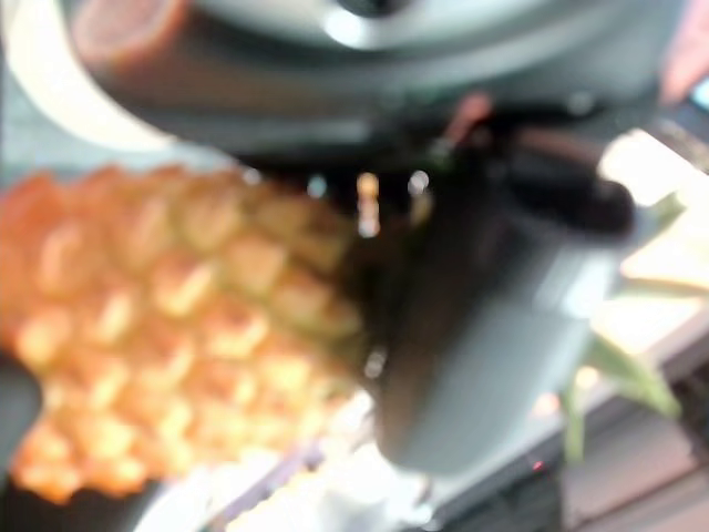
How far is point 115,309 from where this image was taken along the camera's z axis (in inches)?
2.99

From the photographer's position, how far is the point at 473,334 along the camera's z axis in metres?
0.06

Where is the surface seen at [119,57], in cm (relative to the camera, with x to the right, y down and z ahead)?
(-3.5, -3.1, 4.7)

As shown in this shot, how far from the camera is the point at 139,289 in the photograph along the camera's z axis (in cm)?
8.0

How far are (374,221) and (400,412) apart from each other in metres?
0.05

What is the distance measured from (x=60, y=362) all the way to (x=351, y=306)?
0.07 metres

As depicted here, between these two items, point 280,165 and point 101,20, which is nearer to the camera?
point 101,20

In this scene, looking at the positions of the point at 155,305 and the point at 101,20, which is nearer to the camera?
the point at 101,20

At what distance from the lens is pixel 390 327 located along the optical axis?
85 millimetres

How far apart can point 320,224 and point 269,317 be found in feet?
0.09

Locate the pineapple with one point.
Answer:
[166, 334]

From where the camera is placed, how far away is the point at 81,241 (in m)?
0.08

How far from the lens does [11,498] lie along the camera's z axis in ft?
0.34

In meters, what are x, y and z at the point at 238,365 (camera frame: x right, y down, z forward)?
(-0.032, 0.021, 0.082)

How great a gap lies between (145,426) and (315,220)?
6.4 cm

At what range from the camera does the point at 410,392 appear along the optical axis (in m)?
0.08

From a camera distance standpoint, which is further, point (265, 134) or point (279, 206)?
point (279, 206)

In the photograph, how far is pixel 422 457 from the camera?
0.08 m
